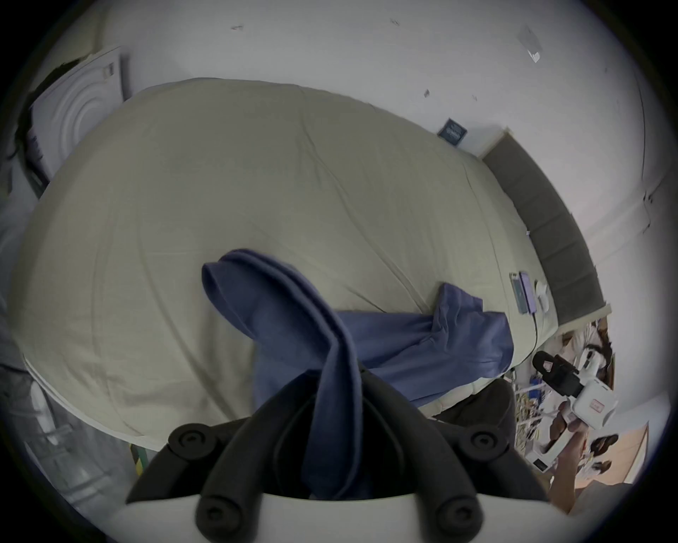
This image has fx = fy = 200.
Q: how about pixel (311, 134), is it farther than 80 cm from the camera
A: no
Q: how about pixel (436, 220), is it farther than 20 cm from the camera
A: yes
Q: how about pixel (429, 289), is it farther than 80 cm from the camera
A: no
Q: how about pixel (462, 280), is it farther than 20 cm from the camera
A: yes
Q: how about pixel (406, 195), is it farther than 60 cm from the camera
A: no
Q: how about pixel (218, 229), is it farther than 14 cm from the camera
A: yes
